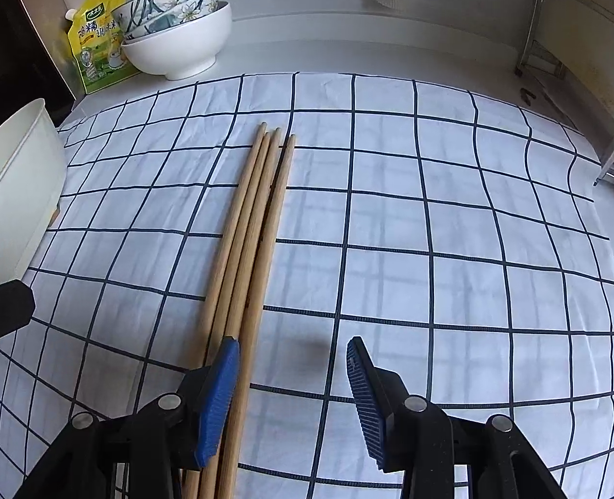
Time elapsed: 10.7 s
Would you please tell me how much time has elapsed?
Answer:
The time elapsed is 10.7 seconds.
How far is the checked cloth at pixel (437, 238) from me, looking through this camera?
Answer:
From where the picture was taken, the checked cloth at pixel (437, 238) is about 15.8 cm away.
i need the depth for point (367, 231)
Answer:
Looking through the camera, point (367, 231) is about 16.3 cm away.
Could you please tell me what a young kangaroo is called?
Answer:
A joey
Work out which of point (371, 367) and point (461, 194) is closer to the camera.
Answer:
Between point (371, 367) and point (461, 194), the one that comes first in depth is point (371, 367).
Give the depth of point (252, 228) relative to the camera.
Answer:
Seen from the camera, point (252, 228) lies at a depth of 16.3 cm.
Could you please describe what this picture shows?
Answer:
A gripper with blue-padded fingers is held over a white cloth with dark grid lines, where several thin wooden sticks lie side by side, with a white bowl and a yellow pouch in the background.
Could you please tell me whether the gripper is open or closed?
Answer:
The gripper is open.
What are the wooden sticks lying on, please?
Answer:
A white cloth with dark grid lines
